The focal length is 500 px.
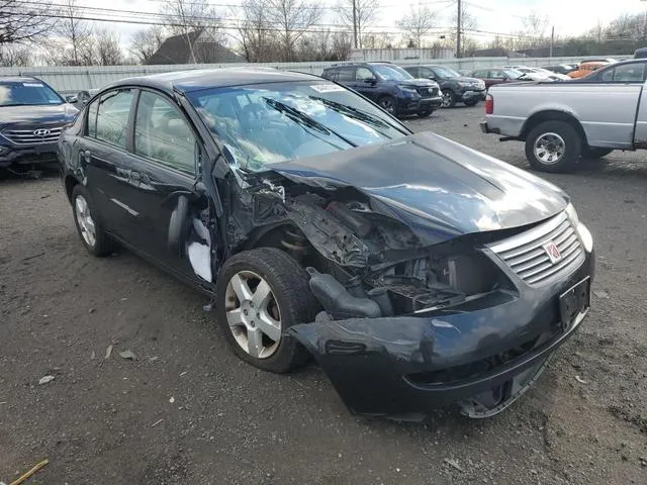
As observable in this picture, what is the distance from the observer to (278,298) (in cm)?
265

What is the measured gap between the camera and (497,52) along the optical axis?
6197cm

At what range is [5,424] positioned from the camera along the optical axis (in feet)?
8.74

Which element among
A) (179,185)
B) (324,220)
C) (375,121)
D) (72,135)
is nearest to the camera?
(324,220)

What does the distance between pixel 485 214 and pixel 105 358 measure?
8.25 feet

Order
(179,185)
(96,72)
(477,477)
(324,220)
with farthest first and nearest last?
(96,72) → (179,185) → (324,220) → (477,477)

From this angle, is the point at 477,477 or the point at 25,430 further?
the point at 25,430

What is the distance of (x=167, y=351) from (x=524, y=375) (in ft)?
7.15

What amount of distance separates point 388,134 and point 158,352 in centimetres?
222

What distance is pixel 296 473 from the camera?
2.26 m

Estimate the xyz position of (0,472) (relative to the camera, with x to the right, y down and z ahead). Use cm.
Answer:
(-151, 107, 234)

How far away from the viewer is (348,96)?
410 centimetres

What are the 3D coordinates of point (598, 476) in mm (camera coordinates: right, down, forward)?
(1197, 1017, 2182)

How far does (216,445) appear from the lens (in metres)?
2.46

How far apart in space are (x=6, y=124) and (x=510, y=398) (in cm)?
895

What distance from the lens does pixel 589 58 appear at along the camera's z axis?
39500 mm

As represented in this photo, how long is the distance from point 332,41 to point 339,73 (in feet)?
94.0

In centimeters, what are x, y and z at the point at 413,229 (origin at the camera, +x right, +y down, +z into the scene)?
(41, -6, 230)

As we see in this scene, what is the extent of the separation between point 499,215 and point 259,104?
1882 mm

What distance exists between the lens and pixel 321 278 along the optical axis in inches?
99.3

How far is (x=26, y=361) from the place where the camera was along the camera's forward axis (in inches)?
128

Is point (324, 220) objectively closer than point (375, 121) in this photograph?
Yes

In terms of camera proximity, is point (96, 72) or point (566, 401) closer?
point (566, 401)
